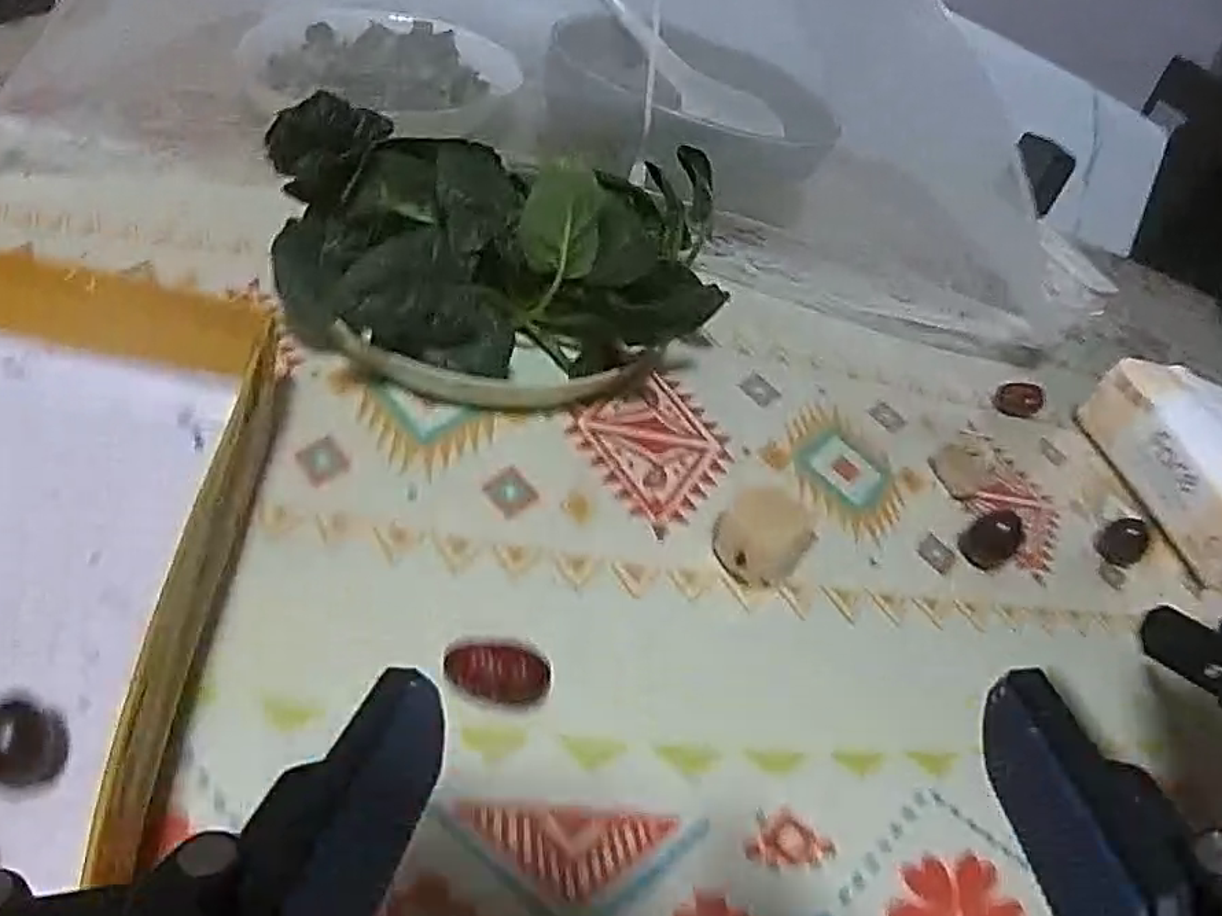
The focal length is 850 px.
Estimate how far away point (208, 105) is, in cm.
39.1
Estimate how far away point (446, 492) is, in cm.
29.1
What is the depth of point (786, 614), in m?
0.307
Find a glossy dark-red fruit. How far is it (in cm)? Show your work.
Pixel: (496, 672)
Opposite edges: (442, 664), (551, 680)
Size in pixels = √((551 − 442)² + (680 − 664)²) = 110 px
True size ≈ 3.3 cm
Distance = focal length × true size / size in pixels = 850 × 3.3 / 110 = 25.5 cm
